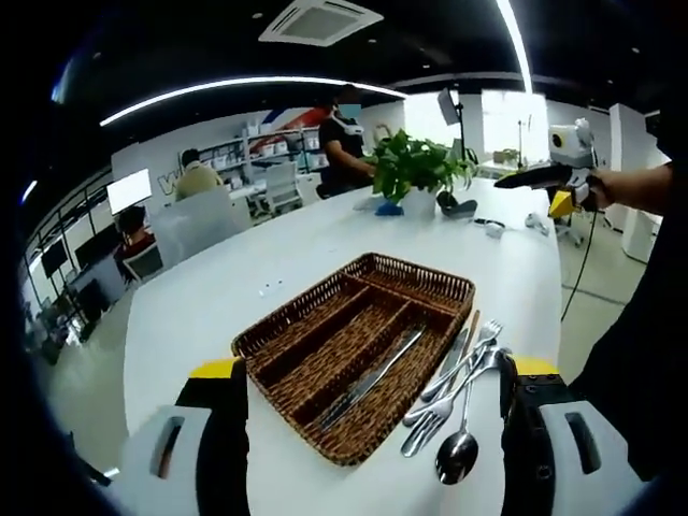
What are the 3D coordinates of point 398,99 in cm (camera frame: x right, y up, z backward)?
(83.7, 433.0, -478.5)

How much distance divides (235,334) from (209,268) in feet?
1.425

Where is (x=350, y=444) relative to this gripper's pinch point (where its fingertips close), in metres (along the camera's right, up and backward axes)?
(-0.015, -0.156, -0.077)

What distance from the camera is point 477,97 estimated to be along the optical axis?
371.5cm

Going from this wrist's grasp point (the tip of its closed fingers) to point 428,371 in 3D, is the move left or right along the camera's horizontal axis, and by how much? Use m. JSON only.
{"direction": "right", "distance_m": 0.080}

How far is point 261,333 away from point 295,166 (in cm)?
274.9

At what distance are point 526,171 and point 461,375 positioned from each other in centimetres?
31.5

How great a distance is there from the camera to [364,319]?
1.274 ft

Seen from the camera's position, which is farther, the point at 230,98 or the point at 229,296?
the point at 230,98

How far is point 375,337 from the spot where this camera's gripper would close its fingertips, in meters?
0.185

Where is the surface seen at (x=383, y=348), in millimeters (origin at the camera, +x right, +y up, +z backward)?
(25, -125, -321)

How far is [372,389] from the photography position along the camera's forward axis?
0.882ft

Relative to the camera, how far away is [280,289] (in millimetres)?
509

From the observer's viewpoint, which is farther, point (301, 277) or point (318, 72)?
point (318, 72)

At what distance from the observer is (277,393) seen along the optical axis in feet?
0.868

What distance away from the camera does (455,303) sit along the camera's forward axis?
0.400 meters

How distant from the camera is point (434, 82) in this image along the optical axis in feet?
13.042

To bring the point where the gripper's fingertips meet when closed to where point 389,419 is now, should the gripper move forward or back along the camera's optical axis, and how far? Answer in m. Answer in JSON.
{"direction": "forward", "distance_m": 0.072}

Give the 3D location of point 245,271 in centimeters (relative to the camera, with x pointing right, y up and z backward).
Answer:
(-36.1, -2.1, -61.3)

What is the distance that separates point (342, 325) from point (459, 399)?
8.72 inches

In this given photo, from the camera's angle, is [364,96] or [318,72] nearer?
[318,72]

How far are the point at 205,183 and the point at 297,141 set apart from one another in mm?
2261

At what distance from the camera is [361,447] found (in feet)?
0.547

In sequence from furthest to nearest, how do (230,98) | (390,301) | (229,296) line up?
(230,98)
(229,296)
(390,301)

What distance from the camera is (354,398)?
0.259 meters

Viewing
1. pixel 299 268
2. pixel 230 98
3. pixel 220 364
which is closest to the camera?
pixel 220 364

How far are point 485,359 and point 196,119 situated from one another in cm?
584.6
